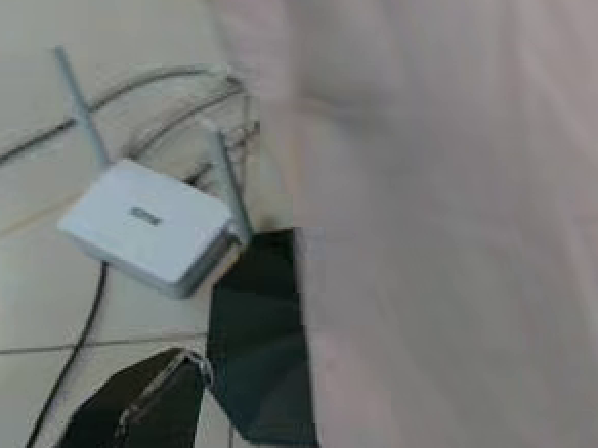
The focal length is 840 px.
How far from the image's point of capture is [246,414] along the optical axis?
0.75 metres

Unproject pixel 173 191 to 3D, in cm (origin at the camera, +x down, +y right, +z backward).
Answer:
(-3.2, -12.4, -87.4)

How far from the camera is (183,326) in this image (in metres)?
0.82

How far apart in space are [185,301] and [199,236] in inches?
2.58

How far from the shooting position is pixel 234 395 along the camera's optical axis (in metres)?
0.76

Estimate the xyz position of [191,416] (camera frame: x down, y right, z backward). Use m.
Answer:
(0.025, -0.014, -0.108)

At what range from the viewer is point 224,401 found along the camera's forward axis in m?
0.76

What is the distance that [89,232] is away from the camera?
868 millimetres

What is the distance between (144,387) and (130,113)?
3.005ft

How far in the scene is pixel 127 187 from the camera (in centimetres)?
88.6

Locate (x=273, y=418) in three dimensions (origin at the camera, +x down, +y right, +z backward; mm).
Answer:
(172, -22, -738)

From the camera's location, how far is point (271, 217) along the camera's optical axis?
867 mm

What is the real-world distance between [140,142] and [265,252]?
0.23 meters

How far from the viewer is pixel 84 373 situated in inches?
32.02

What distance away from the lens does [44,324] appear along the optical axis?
2.779ft
